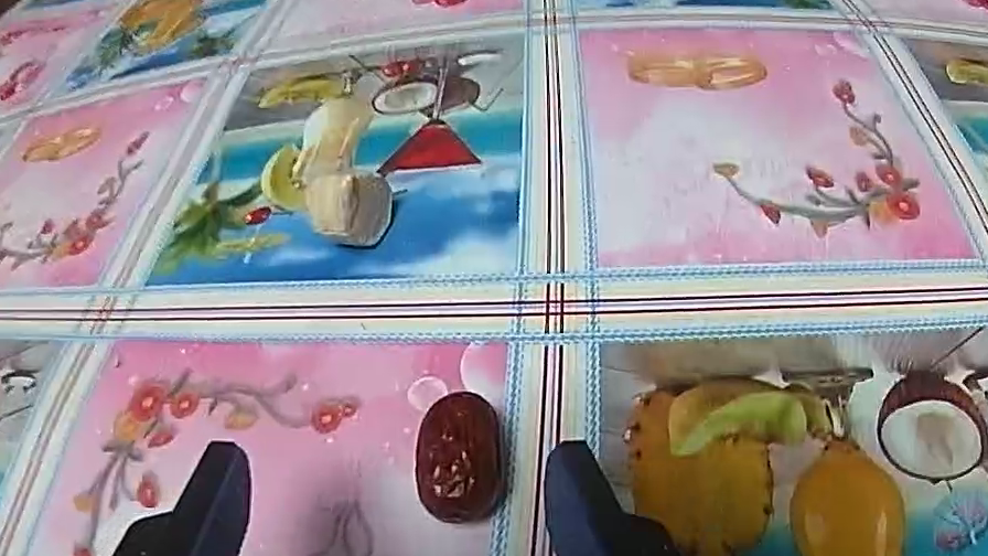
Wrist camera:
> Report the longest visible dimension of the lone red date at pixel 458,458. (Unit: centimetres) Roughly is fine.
approx. 3 centimetres
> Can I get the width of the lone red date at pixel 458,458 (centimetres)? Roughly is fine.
approx. 2 centimetres
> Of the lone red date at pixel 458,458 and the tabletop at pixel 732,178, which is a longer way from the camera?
the tabletop
